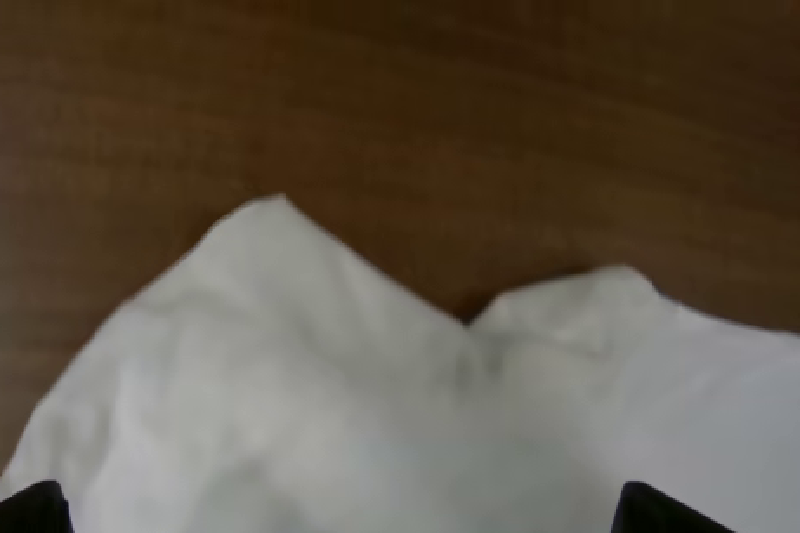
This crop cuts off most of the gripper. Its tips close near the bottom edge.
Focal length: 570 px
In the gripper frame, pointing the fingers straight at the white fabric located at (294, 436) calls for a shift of 1.8 cm left and 6.1 cm down.
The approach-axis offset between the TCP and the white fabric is 9.5 cm.
